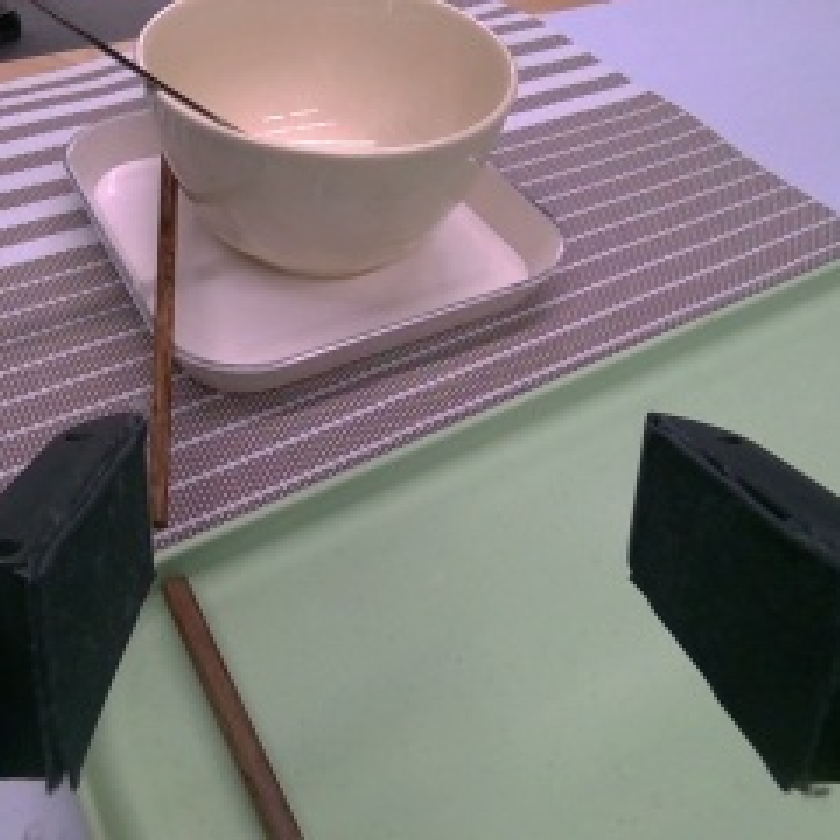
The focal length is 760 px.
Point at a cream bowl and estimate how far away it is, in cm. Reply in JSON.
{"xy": [358, 89], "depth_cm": 29.1}
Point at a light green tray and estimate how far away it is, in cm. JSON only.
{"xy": [477, 698], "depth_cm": 17.7}
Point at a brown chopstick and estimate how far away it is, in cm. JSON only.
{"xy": [264, 785], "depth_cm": 15.9}
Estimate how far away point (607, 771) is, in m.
0.17
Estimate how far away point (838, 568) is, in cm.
6.8
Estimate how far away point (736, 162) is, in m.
0.35
